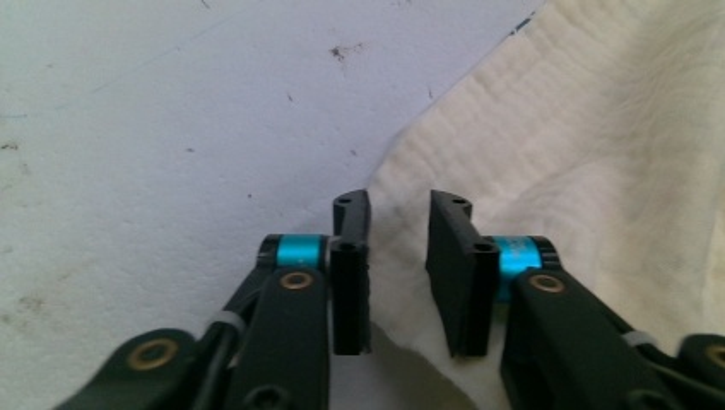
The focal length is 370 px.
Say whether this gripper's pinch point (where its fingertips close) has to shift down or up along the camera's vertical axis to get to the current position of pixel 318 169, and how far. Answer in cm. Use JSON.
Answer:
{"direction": "up", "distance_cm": 1.9}

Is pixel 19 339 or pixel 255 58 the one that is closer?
pixel 19 339

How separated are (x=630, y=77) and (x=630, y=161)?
0.04 meters

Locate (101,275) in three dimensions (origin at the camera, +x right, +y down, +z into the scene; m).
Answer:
(-0.077, 0.021, 0.108)

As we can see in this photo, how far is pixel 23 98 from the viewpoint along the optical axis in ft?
0.42

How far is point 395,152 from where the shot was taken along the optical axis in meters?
0.11

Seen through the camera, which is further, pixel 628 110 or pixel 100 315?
pixel 628 110

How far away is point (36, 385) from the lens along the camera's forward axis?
98 millimetres

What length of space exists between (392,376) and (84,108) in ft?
0.44

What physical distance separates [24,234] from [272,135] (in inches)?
3.15

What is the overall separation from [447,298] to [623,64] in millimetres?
130

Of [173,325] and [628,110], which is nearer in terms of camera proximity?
[173,325]

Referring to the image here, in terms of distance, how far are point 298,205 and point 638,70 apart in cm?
14.2

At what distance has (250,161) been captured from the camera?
0.408ft

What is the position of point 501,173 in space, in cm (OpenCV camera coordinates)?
(4.2, -1.0, 11.2)

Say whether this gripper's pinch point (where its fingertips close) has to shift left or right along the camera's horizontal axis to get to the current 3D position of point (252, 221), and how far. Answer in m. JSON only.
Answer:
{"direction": "left", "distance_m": 0.045}

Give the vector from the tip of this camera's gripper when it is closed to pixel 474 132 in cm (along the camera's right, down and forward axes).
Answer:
(2.6, -3.1, 0.4)

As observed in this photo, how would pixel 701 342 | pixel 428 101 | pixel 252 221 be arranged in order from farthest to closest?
pixel 428 101, pixel 252 221, pixel 701 342

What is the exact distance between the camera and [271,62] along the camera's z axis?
13.9 cm

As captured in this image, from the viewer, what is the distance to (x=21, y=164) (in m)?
0.12

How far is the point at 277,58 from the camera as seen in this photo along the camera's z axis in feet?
0.46

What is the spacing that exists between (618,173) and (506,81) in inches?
1.89

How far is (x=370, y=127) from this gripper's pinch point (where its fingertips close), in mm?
40

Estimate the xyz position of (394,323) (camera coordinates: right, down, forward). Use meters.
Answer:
(0.008, 0.029, 0.091)

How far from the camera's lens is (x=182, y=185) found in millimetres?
120

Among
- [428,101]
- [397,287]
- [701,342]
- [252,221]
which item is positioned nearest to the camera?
[701,342]

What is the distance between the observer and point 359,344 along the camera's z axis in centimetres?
7.8
